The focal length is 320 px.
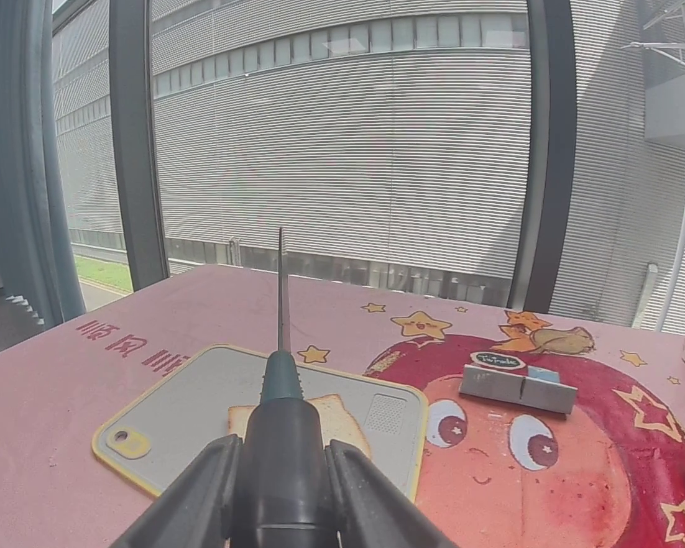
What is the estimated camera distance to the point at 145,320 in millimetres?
421

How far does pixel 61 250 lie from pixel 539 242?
2.111 meters

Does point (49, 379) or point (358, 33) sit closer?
point (49, 379)

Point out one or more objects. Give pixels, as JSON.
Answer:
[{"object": "knife", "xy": [280, 299]}]

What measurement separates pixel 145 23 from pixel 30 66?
2.486 ft

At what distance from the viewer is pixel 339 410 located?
265mm

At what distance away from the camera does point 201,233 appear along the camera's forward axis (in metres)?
1.255

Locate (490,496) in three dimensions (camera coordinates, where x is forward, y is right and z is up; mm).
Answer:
(201, 113, -159)

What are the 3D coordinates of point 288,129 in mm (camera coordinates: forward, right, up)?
(984, -163, 469)

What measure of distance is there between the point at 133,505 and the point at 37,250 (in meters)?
2.022

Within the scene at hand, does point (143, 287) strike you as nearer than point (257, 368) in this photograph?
No

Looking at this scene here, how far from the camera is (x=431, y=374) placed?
1.136ft

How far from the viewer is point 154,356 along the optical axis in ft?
1.110

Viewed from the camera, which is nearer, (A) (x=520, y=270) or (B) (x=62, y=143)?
(A) (x=520, y=270)

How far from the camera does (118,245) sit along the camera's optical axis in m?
1.476

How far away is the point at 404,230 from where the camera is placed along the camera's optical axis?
38.17 inches

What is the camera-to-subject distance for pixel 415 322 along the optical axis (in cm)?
46.4

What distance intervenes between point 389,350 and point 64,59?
2.224 metres
